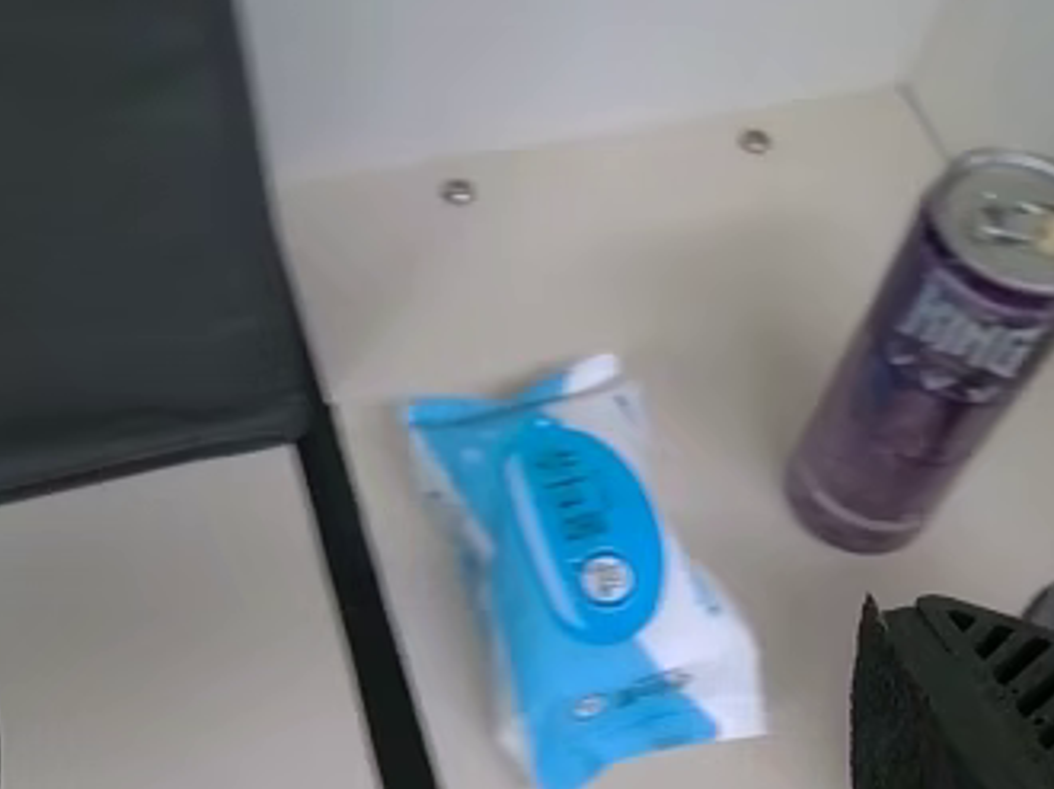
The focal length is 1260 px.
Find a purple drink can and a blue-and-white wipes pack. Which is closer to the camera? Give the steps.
Purple drink can: pixel (1010, 247), depth ≈ 34.7 cm
Blue-and-white wipes pack: pixel (621, 653), depth ≈ 39.5 cm
Compare the depths: 34.7 < 39.5
Closer to the camera: purple drink can
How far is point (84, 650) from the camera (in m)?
0.43
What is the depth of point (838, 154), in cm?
57.2
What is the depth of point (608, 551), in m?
0.40
